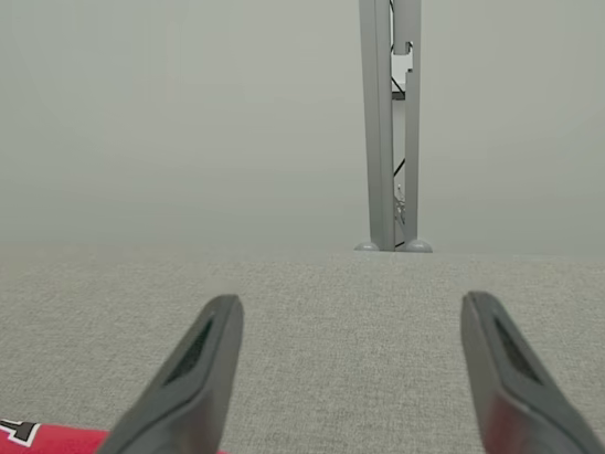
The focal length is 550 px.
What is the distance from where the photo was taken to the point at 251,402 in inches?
10.99

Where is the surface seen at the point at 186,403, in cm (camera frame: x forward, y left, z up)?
(7.9, 1.7, -2.6)

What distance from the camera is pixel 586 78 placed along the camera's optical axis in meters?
0.629

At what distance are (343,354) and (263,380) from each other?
49mm

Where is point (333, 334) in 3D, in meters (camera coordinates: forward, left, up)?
(0.332, -0.019, -0.066)

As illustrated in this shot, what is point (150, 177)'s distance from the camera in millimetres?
805

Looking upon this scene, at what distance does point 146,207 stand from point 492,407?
79.1 cm

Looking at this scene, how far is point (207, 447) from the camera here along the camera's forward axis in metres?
0.082

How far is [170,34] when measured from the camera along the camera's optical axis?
0.721 meters

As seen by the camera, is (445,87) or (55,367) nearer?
(55,367)

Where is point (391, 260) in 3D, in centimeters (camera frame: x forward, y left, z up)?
(44.6, -7.3, -2.8)

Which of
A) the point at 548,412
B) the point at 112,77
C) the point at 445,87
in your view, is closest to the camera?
the point at 548,412

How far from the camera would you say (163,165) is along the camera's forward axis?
0.793m

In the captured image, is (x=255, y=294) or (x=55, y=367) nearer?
(x=55, y=367)

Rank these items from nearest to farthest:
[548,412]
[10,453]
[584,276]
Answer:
[548,412] < [10,453] < [584,276]

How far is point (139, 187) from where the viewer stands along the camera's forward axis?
32.13 inches

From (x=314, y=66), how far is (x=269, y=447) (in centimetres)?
54.0

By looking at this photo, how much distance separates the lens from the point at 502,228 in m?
0.725

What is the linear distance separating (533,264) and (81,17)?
2.102 feet

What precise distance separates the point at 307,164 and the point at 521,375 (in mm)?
676

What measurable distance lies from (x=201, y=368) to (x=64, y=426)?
207 mm

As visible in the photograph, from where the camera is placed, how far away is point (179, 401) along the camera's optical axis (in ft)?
0.257

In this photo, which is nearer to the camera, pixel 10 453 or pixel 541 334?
pixel 10 453
